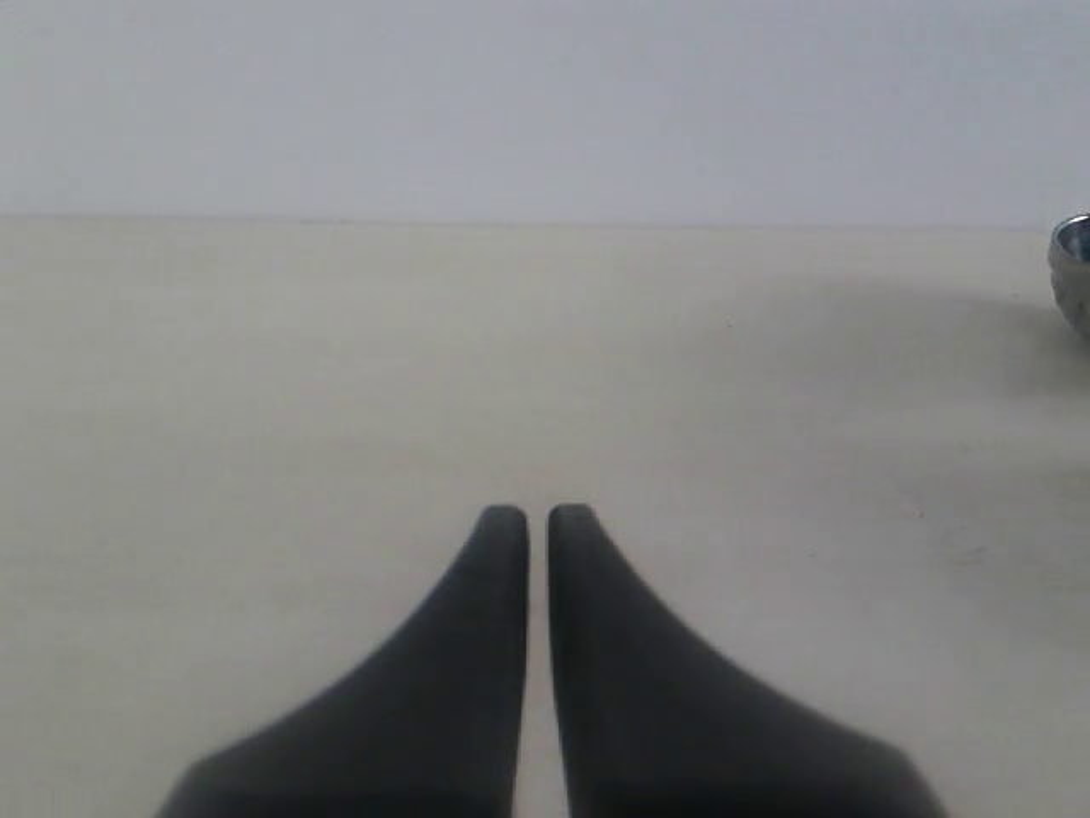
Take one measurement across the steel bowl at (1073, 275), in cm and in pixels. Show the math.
Actual size ~ 6.5 cm
Edges: (1068, 218), (1068, 322)
Apparent size = 322 - 218 = 104 px
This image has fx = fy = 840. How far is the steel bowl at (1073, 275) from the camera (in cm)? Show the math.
Distance = focal length * actual size / apparent size = 840 * 6.5 / 104 = 52.5 cm
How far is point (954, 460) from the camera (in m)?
0.428
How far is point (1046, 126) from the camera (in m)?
0.635
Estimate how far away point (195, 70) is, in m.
0.617
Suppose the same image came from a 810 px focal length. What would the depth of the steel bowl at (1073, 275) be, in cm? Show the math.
Distance = focal length * actual size / apparent size = 810 * 6.5 / 104 = 50.6 cm
